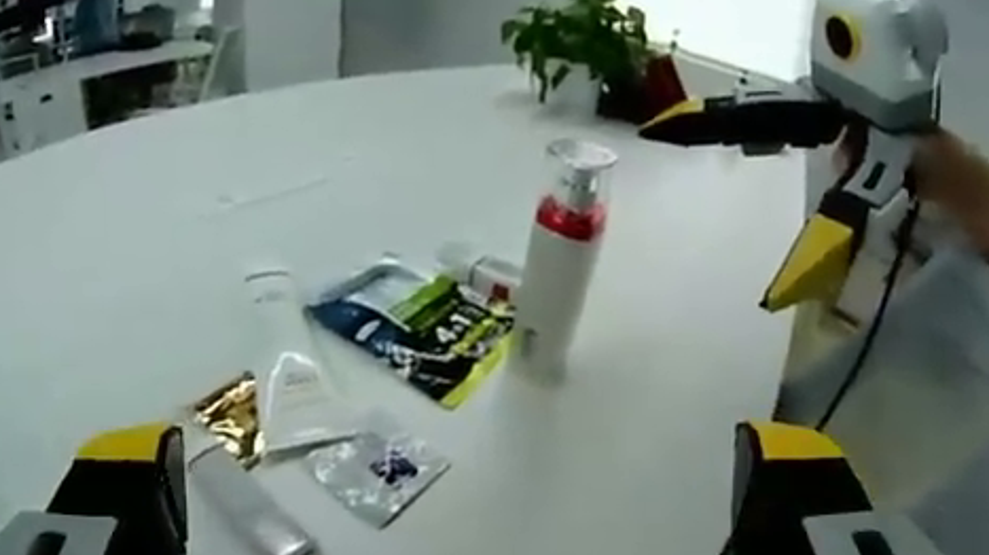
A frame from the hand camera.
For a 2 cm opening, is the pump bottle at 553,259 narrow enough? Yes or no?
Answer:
No.
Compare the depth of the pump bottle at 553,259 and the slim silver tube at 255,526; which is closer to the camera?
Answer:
slim silver tube
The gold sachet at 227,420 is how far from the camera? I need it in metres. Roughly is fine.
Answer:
0.24
